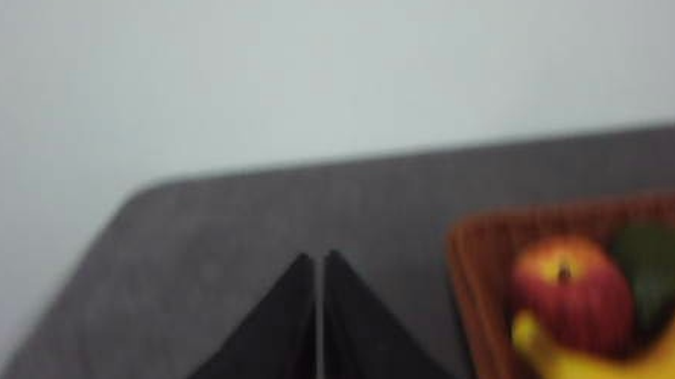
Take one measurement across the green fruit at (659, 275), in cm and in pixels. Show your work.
True size: about 5.9 cm
Edge pixels: (642, 223), (672, 314)
Size in the image = sqrt((672 - 642)^2 + (314 - 223)^2) = 96 px
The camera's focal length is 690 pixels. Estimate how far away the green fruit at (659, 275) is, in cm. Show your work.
Depth = focal length * true size / size in the image = 690 * 5.9 / 96 = 42.4 cm
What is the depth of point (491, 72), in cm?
73.6
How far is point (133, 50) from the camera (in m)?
0.727
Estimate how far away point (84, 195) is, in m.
0.782
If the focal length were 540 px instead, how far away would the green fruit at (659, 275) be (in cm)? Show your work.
Depth = focal length * true size / size in the image = 540 * 5.9 / 96 = 33.2 cm
